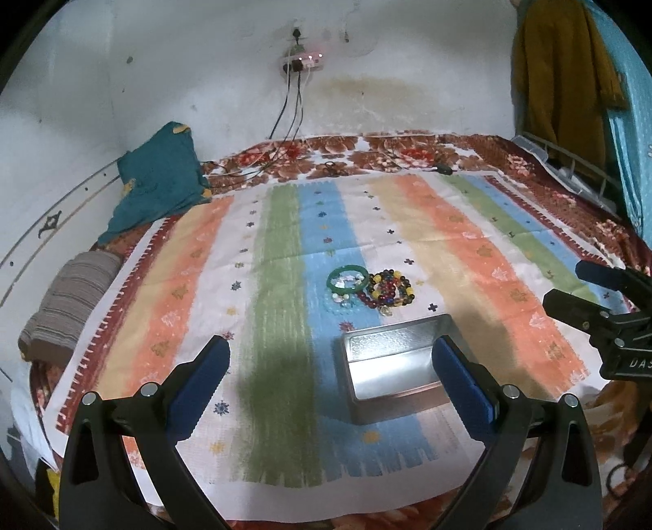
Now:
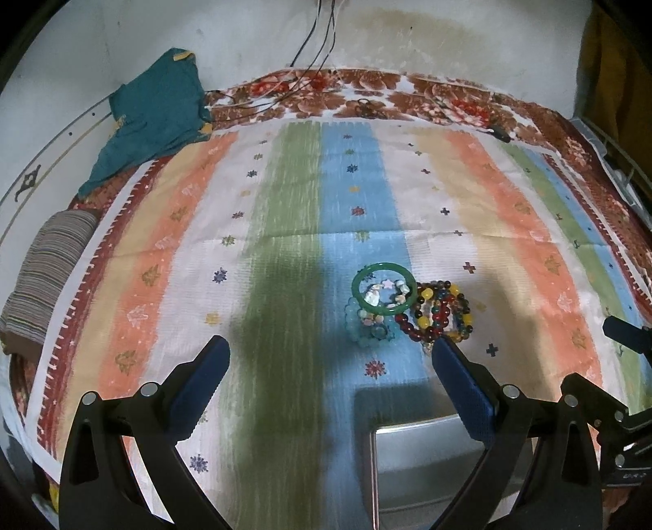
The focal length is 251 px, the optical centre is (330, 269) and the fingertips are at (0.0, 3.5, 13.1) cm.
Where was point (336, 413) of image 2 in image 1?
[322, 352]
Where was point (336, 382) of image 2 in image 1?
[321, 335]
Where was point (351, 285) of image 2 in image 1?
[325, 281]
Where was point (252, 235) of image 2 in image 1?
[255, 260]
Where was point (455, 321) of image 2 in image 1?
[400, 292]
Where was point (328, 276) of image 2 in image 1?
[309, 278]
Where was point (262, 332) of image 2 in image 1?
[267, 313]
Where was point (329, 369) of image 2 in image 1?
[315, 329]
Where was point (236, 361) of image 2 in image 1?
[251, 332]
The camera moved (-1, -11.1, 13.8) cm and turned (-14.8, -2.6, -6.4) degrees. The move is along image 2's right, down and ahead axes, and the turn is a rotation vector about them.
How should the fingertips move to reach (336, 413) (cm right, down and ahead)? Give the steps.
In image 1: (322, 352)
Lens distortion: too large to triangulate
Depth ≈ 21.1 cm
Right of the camera ≈ 0.6 cm
Down from the camera ≈ 13.7 cm
Offset = (right, down, depth) - fingertips = (0.6, 13.7, 21.1) - (0.0, 3.5, 13.1) = (0.6, 10.2, 8.0) cm
Between the fingers? no
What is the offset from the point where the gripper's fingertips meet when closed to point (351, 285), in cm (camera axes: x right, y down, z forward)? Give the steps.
In image 1: (325, 281)
Lens distortion: small
Corrected for the turn = (325, 281) rotated by (14.8, 2.6, 6.4) degrees = (339, 215)
Parallax in y = 215 - 285 = -70 px
Pixels from centre = 215 - 269 = -54 px
Depth = (focal length · move down - pixels from centre · move ahead) / parallax = (251 · (-11.1) - (-54) · 13.8) / (-70) = (-2786.1 - (-745.2)) / (-70) = -2040.9 / (-70) = 29.2 cm
Right of the camera = (x - centre x) · depth / focal length = (351 - 330) · 29.2 / 251 = 2.4 cm
Down from the camera = (y - centre y) · depth / focal length = (285 - 269) · 29.2 / 251 = 1.9 cm
Offset = (right, down, depth) - fingertips = (2.4, 1.9, 29.2) - (0.0, 3.5, 13.1) = (2.4, -1.6, 16.1) cm
Between the fingers? no
